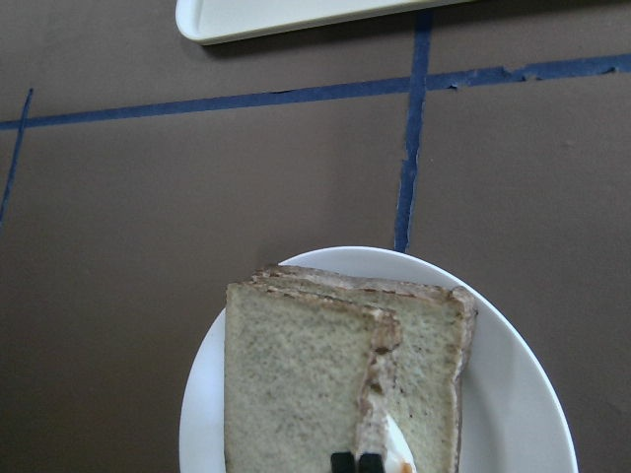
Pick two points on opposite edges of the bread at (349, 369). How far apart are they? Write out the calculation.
Actual span: about 11.0 cm
Edge pixels: (226, 369), (462, 369)
Span in pixels = 462 - 226 = 236 px
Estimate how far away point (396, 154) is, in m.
0.27
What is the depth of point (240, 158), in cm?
32.3
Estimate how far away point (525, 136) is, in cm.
24.0
